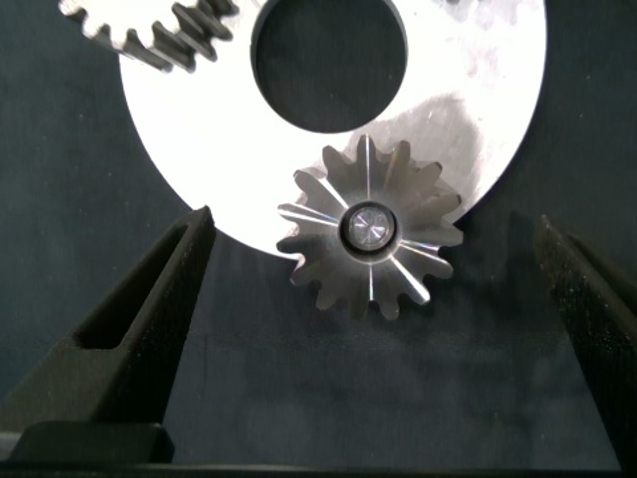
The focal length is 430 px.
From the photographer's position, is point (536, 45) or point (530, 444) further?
point (530, 444)

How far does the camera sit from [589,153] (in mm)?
146

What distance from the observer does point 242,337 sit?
16.5 cm

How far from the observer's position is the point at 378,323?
0.160 m

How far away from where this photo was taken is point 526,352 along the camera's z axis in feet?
0.517

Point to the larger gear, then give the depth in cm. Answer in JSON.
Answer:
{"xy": [369, 227], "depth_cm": 11.5}

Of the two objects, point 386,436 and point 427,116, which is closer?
point 427,116

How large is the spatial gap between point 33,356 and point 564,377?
0.670 ft

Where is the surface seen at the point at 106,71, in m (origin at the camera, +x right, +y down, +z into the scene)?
(-0.074, -0.059, 0.153)

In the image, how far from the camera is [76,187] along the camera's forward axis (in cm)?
16.0

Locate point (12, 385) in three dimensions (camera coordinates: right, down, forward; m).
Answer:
(-0.121, 0.058, 0.174)

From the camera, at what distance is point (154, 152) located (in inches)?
5.94

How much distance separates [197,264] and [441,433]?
0.118 m

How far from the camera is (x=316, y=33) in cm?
14.7

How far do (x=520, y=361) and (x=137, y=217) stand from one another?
0.152 meters

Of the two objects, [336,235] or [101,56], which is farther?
[101,56]

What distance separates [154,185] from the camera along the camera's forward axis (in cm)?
15.8

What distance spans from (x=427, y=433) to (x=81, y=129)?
17.2cm
